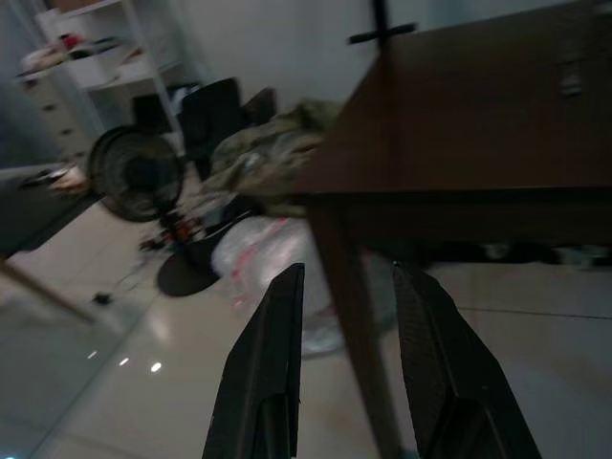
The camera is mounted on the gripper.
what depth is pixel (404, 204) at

357 millimetres.

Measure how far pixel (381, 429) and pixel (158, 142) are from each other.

1094 millimetres.

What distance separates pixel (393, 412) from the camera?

647 millimetres.

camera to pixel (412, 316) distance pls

91 millimetres.

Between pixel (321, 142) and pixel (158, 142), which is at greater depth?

Pixel (158, 142).

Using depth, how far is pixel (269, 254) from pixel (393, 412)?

531 millimetres.

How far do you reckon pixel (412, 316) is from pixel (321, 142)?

408 millimetres.

